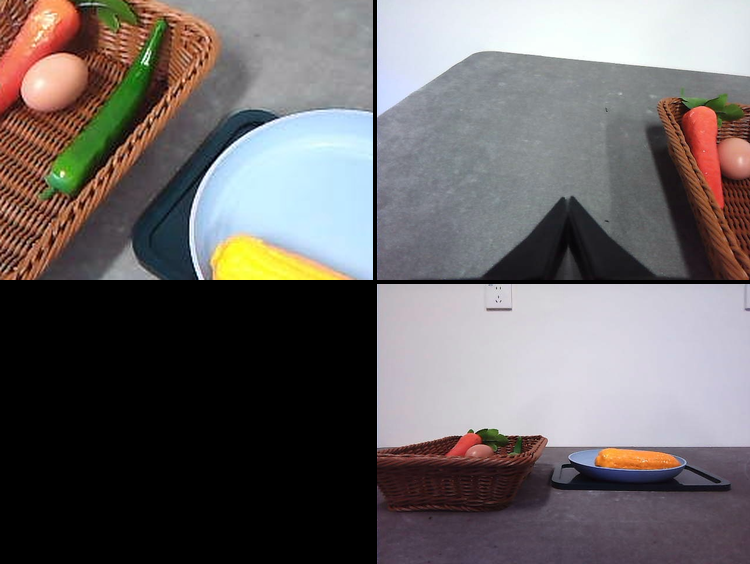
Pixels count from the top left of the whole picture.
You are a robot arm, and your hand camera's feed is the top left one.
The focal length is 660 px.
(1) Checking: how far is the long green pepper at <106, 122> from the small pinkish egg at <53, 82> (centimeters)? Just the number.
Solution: 5.6
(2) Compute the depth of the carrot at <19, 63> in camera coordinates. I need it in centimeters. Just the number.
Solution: 54.4
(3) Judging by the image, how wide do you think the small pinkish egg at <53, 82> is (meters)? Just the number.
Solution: 0.057
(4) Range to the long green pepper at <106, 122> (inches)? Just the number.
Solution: 20.1
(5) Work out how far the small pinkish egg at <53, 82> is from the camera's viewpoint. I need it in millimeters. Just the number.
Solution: 526
